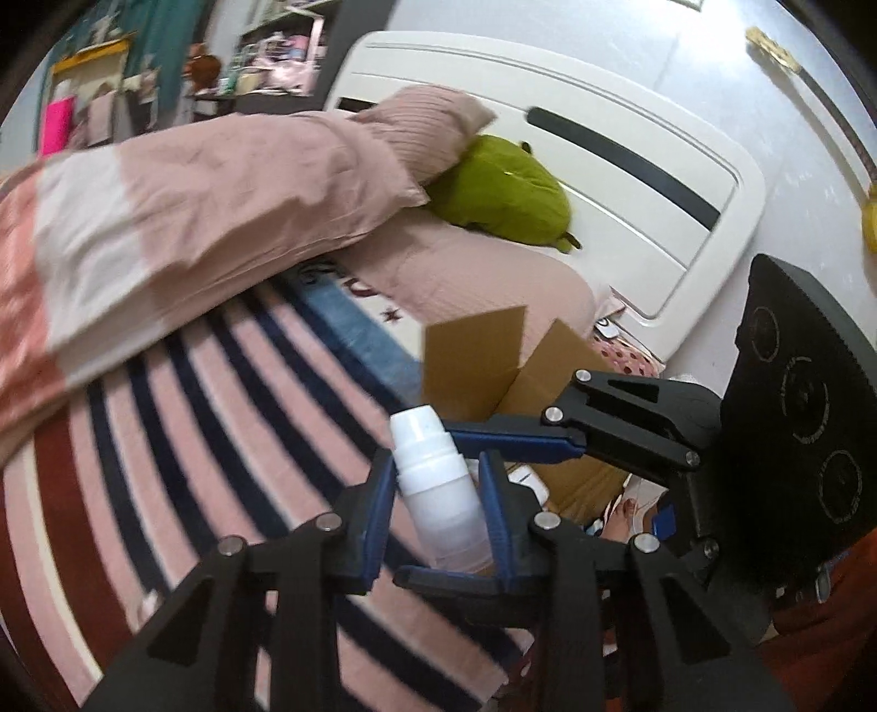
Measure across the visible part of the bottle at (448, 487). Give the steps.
Physical size ~ 2.5 cm
Endpoints: (404, 504), (472, 478)
Size in pixels = sqrt((472 - 404)**2 + (504 - 478)**2) = 73 px
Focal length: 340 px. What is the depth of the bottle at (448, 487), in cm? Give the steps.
Distance from the camera = focal length * physical size / size in pixels = 340 * 2.5 / 73 = 11.6 cm
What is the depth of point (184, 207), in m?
0.298
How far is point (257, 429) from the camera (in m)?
0.318
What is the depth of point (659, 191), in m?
0.536
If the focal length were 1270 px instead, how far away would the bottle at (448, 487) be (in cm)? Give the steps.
Distance from the camera = focal length * physical size / size in pixels = 1270 * 2.5 / 73 = 43.5 cm
